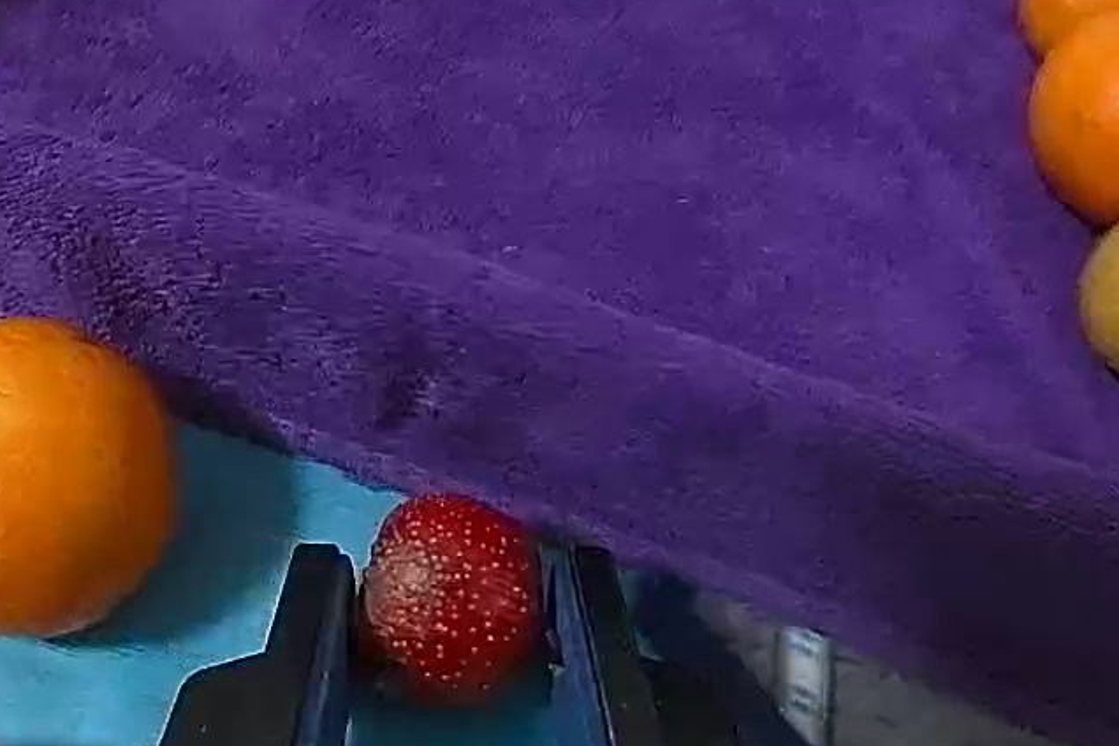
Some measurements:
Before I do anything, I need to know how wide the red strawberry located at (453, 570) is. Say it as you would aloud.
nineteen millimetres

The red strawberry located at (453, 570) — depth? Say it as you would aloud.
one hundred twelve millimetres

